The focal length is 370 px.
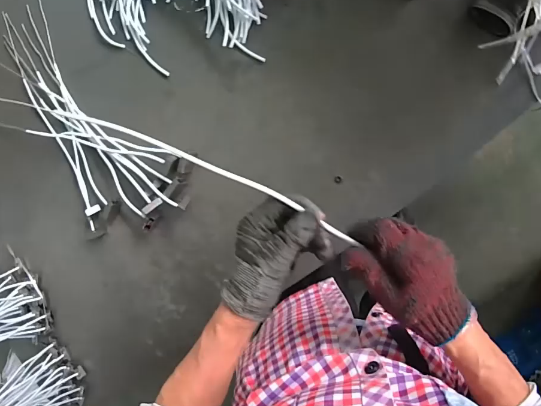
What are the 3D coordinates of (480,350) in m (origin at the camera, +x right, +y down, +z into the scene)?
(0.204, 0.135, 0.290)

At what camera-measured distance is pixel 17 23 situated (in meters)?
0.56

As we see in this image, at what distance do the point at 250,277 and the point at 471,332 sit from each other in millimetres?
220

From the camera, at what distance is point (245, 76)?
19.16 inches

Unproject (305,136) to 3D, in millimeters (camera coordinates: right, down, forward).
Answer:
(47, -88, 484)

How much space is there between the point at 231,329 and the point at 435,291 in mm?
195

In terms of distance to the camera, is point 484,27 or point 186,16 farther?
point 186,16

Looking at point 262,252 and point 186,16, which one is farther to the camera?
point 186,16

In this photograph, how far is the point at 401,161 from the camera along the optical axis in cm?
45.4

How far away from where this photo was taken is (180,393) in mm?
336

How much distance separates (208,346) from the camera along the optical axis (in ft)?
1.14

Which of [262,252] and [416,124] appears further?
[416,124]

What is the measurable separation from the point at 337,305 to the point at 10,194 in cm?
67.9

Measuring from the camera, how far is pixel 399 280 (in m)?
0.29

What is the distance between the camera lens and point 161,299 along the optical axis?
0.58 meters

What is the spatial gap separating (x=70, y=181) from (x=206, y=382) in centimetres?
43.3

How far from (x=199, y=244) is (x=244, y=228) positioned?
8.73 inches

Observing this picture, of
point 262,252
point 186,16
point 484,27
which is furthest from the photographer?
point 186,16

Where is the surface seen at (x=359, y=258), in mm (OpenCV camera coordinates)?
(78, 48, 313)

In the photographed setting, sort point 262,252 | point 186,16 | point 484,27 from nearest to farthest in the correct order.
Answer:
point 262,252 < point 484,27 < point 186,16

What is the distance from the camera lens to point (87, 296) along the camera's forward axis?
0.62m

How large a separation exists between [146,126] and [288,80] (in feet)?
0.75

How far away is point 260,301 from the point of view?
0.33 m
